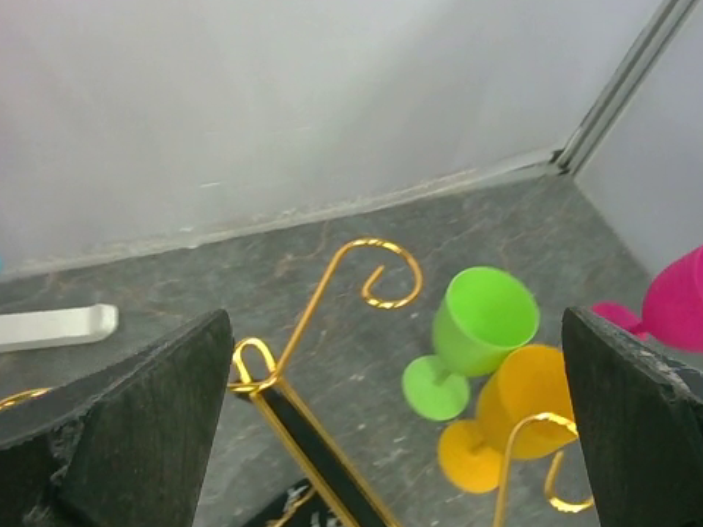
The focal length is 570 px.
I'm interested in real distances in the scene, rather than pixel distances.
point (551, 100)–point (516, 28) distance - 186 mm.
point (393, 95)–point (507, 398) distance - 344 mm.
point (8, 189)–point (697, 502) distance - 570 mm.
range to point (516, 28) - 612 mm.
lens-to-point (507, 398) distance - 441 mm.
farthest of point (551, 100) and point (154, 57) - Point (551, 100).
